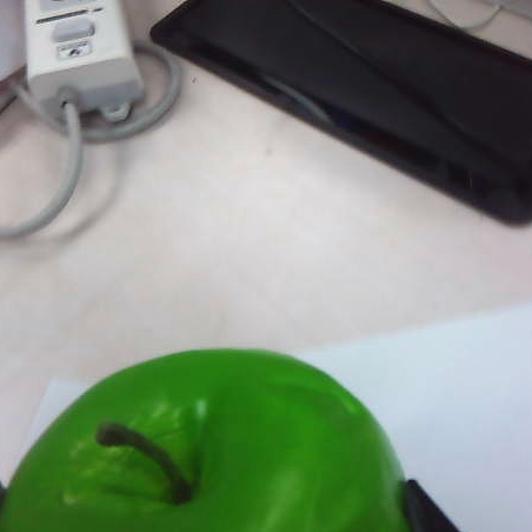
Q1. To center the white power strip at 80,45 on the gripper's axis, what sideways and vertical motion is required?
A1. left by 8.8 centimetres / up by 3.9 centimetres

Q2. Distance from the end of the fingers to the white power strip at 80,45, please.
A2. 26.4 centimetres

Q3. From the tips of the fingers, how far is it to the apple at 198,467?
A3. 0.7 centimetres

